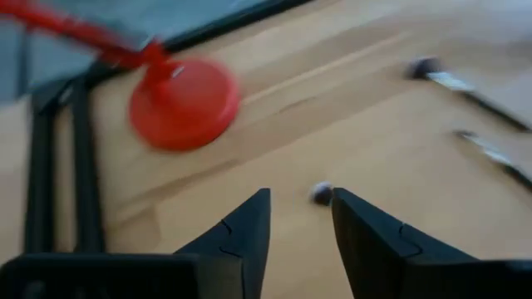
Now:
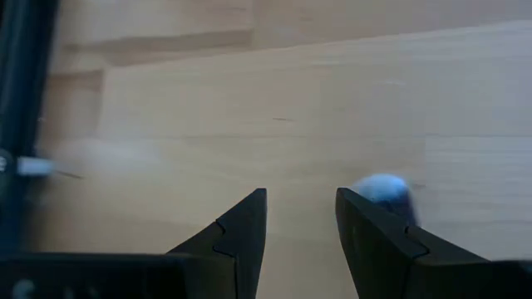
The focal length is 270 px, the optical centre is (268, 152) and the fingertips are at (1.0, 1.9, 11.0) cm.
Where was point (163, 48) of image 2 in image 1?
[190, 181]
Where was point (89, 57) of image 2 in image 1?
[136, 204]
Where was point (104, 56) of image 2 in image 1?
[149, 199]
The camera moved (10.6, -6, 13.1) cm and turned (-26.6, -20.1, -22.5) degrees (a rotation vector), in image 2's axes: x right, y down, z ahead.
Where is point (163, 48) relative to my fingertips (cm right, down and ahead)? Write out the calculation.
Same point in image 1: (190, 181)
Lens distortion: small
Without the rotation = (190, 181) rotated by (26.6, 20.1, 22.5) degrees = (304, 39)
Disparity in x = 304 - 163 = 141 px
Pixels from centre = 304 - 268 = 36 px
Depth = (focal length × move right - pixels from centre × move ahead) / disparity = (270 × 10.6 - 36 × 13.1) / 141 = (2862 - 471.6) / 141 = 2390.4 / 141 = 17.0 cm
Right of the camera = (x - centre x) × depth / focal length = (163 - 268) × 17.0 / 270 = -6.6 cm
Down from the camera = (y - centre y) × depth / focal length = (48 - 152) × 17.0 / 270 = -6.5 cm
Offset = (right, down, depth) - fingertips = (-6.6, -6.5, 17.0) - (1.0, 1.9, 11.0) = (-7.6, -8.4, 6.0) cm
Between the fingers? no
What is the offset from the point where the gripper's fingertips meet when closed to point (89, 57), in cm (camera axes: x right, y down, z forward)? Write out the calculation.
Same point in image 1: (136, 204)
Lens distortion: small
Without the rotation = (136, 204) rotated by (26.6, 20.1, 22.5) degrees = (250, 44)
Disparity in x = 250 - 89 = 161 px
Pixels from centre = 250 - 268 = -18 px
Depth = (focal length × move right - pixels from centre × move ahead) / disparity = (270 × 10.6 - (-18) × 13.1) / 161 = (2862 - (-235.8)) / 161 = 3097.8 / 161 = 19.2 cm
Right of the camera ≈ -12.9 cm
Down from the camera ≈ -6.8 cm
Offset = (right, down, depth) - fingertips = (-12.9, -6.8, 19.2) - (1.0, 1.9, 11.0) = (-13.9, -8.7, 8.2) cm
Between the fingers? no
